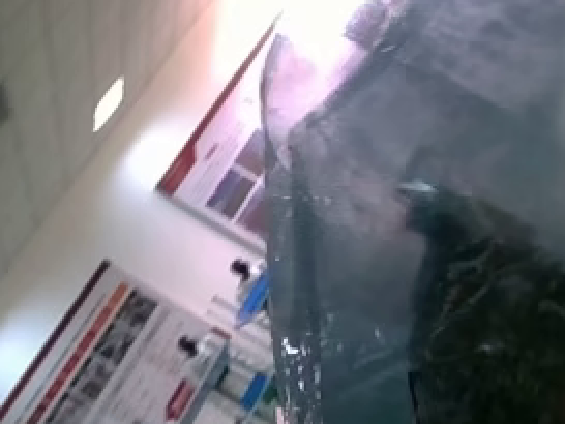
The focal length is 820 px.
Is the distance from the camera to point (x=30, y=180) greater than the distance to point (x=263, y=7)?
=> nope
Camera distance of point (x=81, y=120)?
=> 8.05m
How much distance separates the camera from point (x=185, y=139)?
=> 8.99m
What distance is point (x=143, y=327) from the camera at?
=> 8.04m
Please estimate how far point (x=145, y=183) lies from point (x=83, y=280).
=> 1.23m
